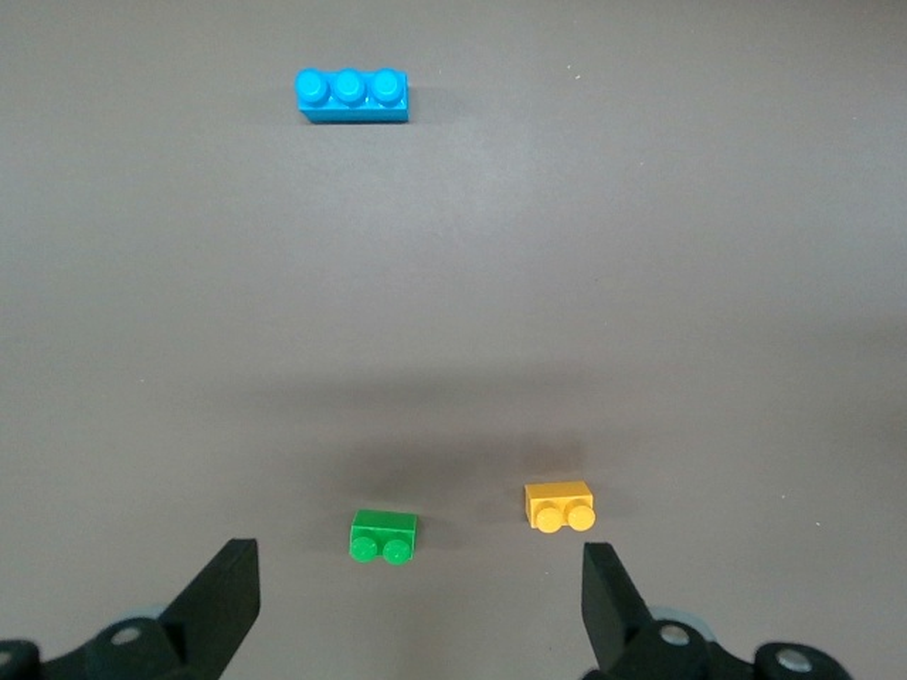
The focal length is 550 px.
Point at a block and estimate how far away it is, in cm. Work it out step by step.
Location: (347, 95)
Opposite edges: (296, 95), (407, 95)
Size in the image = 407 − 296 = 111 px
Physical size ≈ 9.3 cm
Depth = focal length × physical size ÷ size in the image = 550 × 9.3 ÷ 111 = 46.1 cm
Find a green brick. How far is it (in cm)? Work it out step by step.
Location: (379, 531)
Opposite edges: (350, 534), (414, 539)
Size in the image = √((414 − 350)² + (539 − 534)²) = 64 px
Physical size ≈ 6.2 cm
Depth = focal length × physical size ÷ size in the image = 550 × 6.2 ÷ 64 = 53.3 cm
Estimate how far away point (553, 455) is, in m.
0.57
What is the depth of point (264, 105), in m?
0.51
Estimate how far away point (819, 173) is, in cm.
53.5
